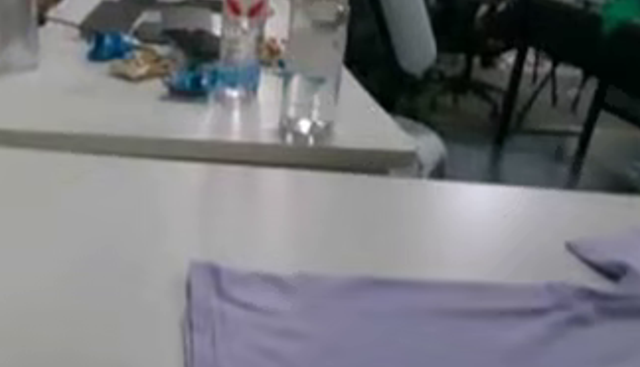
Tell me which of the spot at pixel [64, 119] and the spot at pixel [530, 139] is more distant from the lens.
spot at pixel [530, 139]
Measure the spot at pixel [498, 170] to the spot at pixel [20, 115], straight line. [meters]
2.68
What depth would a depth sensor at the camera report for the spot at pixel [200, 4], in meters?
1.61
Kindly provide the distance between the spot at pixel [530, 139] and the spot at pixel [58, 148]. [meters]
3.27
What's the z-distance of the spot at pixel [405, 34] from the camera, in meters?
2.37
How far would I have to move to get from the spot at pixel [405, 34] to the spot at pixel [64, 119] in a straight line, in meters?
1.79
